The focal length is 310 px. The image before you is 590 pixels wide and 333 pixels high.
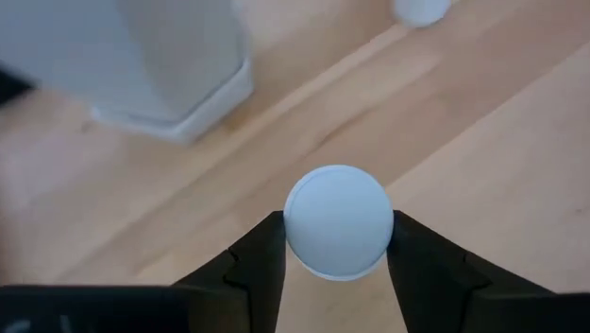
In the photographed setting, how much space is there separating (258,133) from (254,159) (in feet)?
0.062

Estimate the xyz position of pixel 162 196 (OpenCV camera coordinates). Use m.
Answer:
(-0.090, 0.020, 0.207)

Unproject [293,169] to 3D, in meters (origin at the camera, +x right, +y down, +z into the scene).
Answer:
(-0.001, 0.002, 0.202)

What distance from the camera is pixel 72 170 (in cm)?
22.2

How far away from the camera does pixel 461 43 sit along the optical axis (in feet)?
0.710

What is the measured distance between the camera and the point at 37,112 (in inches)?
9.55

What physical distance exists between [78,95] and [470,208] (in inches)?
9.27

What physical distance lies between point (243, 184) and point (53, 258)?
13.6 cm

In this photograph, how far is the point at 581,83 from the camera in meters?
0.196

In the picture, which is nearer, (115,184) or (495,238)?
(495,238)

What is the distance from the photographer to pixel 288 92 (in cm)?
22.1

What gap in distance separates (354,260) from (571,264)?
156mm

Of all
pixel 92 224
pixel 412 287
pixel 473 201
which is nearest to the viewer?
pixel 412 287

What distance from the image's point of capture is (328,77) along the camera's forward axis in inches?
8.70

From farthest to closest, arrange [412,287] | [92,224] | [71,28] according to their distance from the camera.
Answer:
[92,224] → [71,28] → [412,287]

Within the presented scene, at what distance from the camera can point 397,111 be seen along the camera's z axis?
20.6 centimetres

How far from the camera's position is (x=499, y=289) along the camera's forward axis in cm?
5.4

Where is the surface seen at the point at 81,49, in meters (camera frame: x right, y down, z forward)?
(-0.094, -0.051, 0.135)

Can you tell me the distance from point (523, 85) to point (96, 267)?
30.5 centimetres

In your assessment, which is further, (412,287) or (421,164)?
(421,164)

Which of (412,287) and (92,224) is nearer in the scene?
(412,287)

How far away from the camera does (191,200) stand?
0.669 feet

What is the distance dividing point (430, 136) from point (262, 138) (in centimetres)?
11.1
